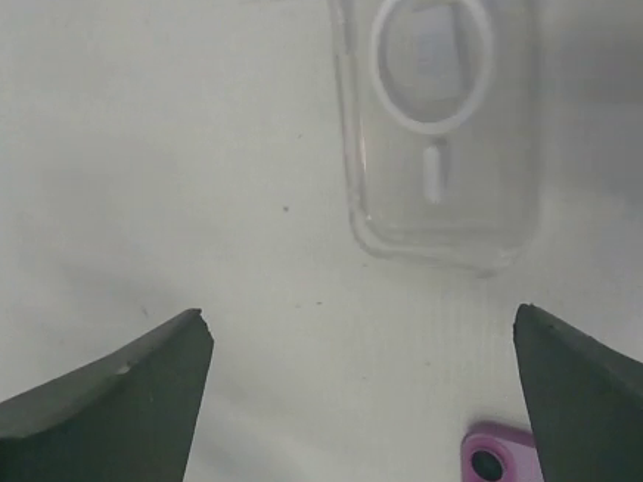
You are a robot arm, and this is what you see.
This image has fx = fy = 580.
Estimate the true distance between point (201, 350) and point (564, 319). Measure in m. 0.130 metres.
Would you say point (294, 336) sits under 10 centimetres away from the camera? No.
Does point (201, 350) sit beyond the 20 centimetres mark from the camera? No.
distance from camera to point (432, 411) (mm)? 250 millimetres.
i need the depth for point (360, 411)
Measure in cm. 27.9 centimetres.
